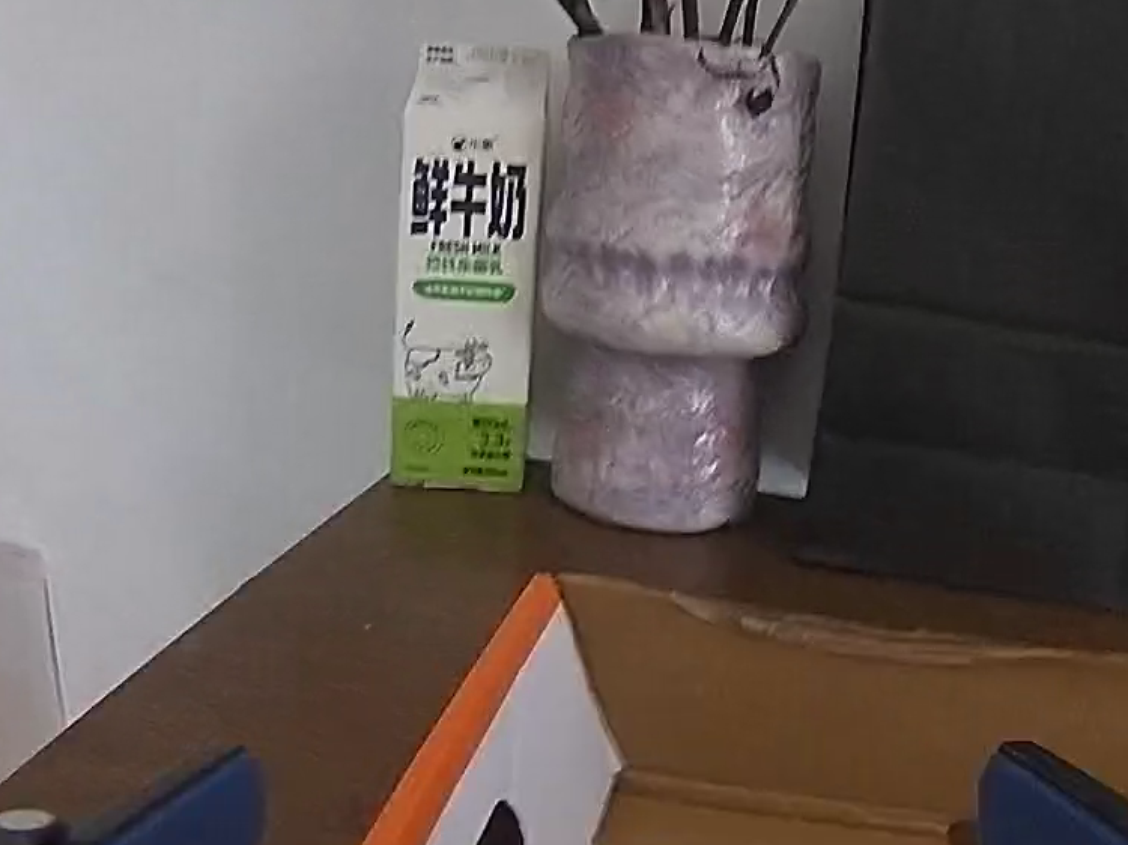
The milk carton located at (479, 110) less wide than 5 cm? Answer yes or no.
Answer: No.
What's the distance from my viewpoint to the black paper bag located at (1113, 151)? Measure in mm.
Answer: 469 mm.
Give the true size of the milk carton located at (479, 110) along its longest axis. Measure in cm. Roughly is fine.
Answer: 23 cm.
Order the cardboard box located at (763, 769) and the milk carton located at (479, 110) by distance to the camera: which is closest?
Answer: The cardboard box.
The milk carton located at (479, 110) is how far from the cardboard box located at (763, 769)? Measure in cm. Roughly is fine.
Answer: 36 cm.
